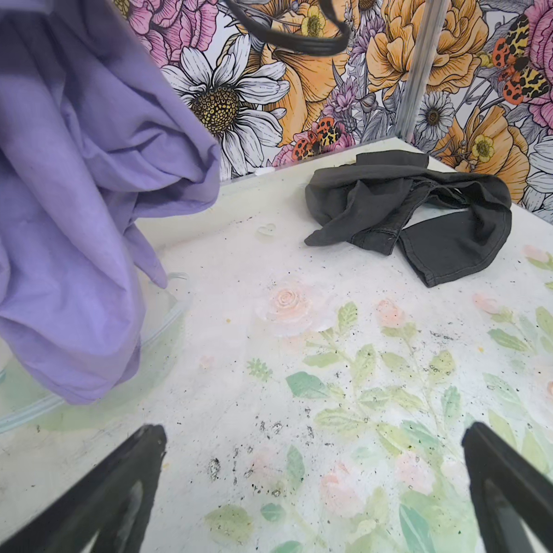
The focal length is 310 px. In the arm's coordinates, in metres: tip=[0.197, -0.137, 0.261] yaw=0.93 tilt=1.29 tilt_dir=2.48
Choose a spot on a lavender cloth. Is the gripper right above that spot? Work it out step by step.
Lavender cloth: pixel (44, 141)
Spot straight below the gripper: below the picture
Offset right in the picture ≈ -0.151 m
Offset up in the picture ≈ 0.141 m
Picture right, in the arm's axes = (cos(yaw), sin(yaw)) = (cos(0.93), sin(0.93)) = (0.598, 0.802)
Picture up, in the arm's axes = (-sin(yaw), cos(yaw)) = (-0.802, 0.598)
Move = offset right · picture right + offset up · picture up = -0.151 · (0.598, 0.802) + 0.141 · (-0.802, 0.598) = (-0.203, -0.037) m
Target = tip + move = (0.197, -0.137) + (-0.203, -0.037) = (-0.006, -0.174) m
Distance to move = √((-0.203)² + (-0.037)²) = 0.206 m
Lined up (within 0.02 m)? 0.206 ≥ 0.02, so no
